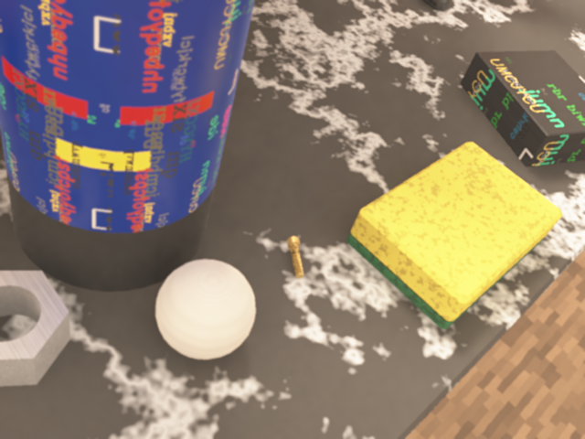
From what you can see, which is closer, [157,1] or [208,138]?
[157,1]

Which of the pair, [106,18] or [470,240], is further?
[470,240]

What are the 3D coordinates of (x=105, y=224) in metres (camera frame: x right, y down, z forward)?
(-0.071, 0.002, 0.244)

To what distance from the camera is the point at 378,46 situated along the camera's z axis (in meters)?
0.46

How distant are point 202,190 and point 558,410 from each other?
107.6cm

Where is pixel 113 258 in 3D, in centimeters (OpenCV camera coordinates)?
(-7.2, 1.6, 26.0)

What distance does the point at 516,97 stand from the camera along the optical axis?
0.41 metres

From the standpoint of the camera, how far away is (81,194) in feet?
0.76

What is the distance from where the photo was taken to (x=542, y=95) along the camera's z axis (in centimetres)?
41.7

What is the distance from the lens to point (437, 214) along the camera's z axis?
0.32 metres

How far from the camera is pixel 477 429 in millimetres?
1078

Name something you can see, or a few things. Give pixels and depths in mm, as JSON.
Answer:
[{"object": "bolt", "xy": [295, 256], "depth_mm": 308}, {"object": "box", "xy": [531, 103], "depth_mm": 407}]

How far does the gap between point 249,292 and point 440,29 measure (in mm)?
331

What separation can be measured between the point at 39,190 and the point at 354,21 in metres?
0.31

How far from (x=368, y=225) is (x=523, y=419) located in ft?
3.10

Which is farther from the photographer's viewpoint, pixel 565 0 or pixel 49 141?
pixel 565 0

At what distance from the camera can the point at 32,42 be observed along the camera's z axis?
0.625 ft

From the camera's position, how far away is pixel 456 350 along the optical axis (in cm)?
30.0
